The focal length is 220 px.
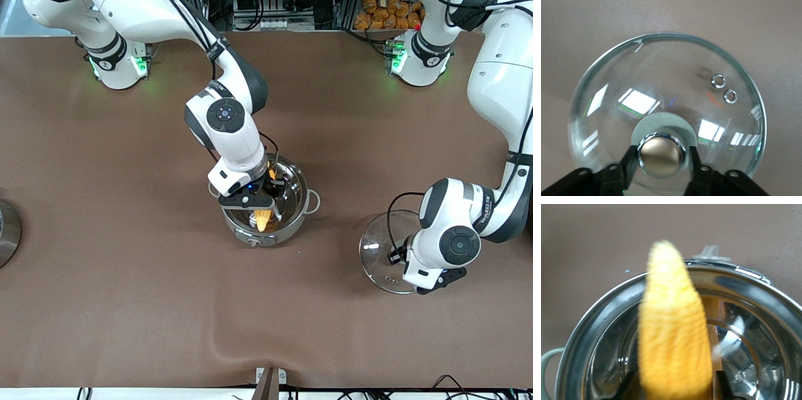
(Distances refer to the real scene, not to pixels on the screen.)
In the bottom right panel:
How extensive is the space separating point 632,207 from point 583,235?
8.7cm

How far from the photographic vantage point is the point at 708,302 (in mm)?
204

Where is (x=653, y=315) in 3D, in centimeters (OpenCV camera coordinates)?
(-1.3, 1.0, 16.0)

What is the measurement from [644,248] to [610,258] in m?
0.055

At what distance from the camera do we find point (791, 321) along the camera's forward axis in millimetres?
161

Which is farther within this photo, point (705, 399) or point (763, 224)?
point (763, 224)

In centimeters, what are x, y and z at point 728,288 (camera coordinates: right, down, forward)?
(4.6, -1.1, 17.3)

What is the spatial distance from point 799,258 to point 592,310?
0.245m

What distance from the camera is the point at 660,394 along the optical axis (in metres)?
0.158

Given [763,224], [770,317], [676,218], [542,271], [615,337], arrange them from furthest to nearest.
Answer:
[542,271] → [676,218] → [763,224] → [615,337] → [770,317]

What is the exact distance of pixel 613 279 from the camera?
33.1 centimetres

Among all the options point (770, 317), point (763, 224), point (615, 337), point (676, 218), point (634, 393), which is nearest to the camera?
point (634, 393)

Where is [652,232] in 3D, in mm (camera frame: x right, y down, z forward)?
(-25, -97, 311)

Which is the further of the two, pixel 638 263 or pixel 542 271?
pixel 542 271

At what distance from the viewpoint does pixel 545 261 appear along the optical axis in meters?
0.359

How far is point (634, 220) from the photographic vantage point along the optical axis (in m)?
0.317

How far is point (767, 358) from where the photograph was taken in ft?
0.678

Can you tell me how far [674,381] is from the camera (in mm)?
158

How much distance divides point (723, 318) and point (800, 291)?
0.402 ft

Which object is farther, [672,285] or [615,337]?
[615,337]

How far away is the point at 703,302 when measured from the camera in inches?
8.06

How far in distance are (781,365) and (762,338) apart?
2.9cm

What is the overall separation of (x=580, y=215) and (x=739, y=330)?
28.5 centimetres
